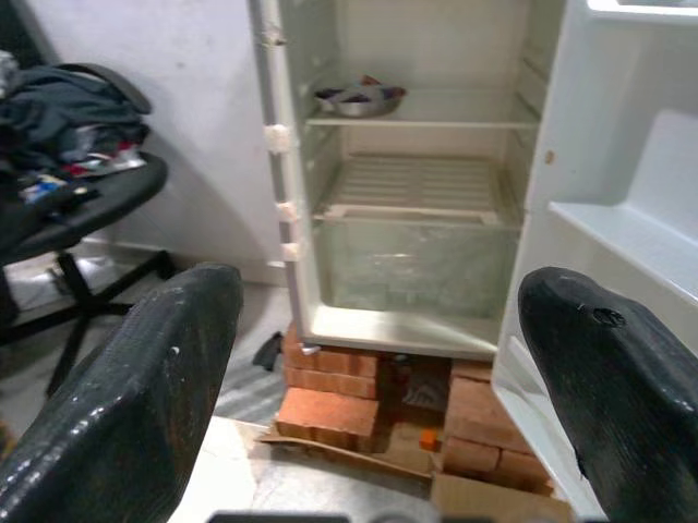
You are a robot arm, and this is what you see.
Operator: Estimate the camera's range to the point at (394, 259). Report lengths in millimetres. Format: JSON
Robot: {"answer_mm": 858}
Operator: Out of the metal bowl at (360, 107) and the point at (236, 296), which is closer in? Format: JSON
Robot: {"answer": "point at (236, 296)"}
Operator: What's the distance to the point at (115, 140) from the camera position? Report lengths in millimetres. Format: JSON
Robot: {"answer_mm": 996}
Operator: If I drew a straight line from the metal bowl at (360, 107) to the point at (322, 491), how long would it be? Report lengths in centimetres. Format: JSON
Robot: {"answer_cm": 70.9}
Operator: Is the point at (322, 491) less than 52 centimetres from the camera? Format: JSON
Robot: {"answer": false}
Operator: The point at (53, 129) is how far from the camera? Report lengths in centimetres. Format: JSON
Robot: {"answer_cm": 92.4}
